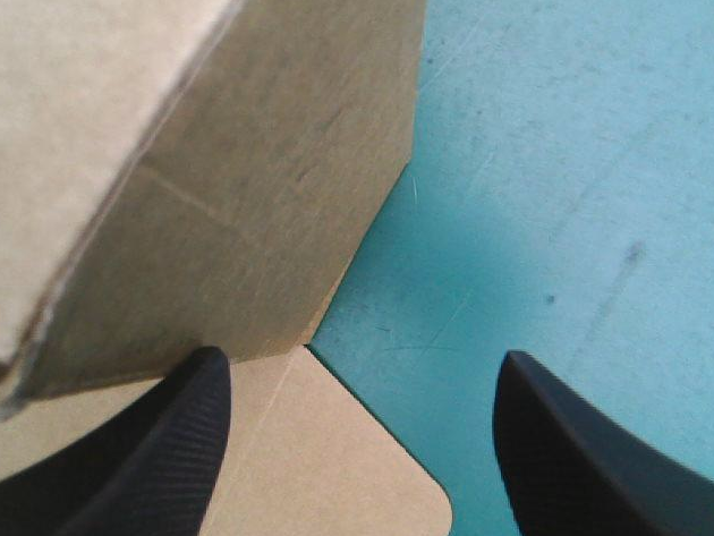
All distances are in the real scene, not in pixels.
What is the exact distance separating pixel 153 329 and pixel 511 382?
6.7 centimetres

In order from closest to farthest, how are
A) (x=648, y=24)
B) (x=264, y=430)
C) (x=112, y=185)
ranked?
(x=112, y=185)
(x=648, y=24)
(x=264, y=430)

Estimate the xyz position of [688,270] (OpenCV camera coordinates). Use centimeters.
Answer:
(13.5, 0.1, 23.1)

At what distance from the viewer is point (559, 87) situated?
23.2 cm

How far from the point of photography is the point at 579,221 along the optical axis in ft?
0.775

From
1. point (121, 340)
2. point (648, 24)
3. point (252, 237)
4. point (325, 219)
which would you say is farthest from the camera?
point (648, 24)

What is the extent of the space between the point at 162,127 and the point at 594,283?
211 millimetres

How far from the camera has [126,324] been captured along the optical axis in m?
0.088

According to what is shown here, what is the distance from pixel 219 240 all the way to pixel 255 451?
0.193 metres

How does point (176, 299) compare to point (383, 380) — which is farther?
point (383, 380)

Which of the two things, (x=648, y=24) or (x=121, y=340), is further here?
(x=648, y=24)

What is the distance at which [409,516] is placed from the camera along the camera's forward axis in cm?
26.1

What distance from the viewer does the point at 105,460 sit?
7.7cm

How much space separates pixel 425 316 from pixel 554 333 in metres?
0.055

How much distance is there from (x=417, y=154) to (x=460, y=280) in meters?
0.059

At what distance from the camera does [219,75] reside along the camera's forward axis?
7.2 centimetres

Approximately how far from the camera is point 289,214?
128 mm

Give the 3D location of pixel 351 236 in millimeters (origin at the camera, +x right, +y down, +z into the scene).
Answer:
(-2, -12, 218)

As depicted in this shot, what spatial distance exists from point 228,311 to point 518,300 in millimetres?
152

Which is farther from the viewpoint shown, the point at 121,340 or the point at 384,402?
the point at 384,402

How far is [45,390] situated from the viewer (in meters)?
0.079

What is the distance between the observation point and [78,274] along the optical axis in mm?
71

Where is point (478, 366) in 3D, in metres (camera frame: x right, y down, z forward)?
(0.054, 0.043, 0.250)
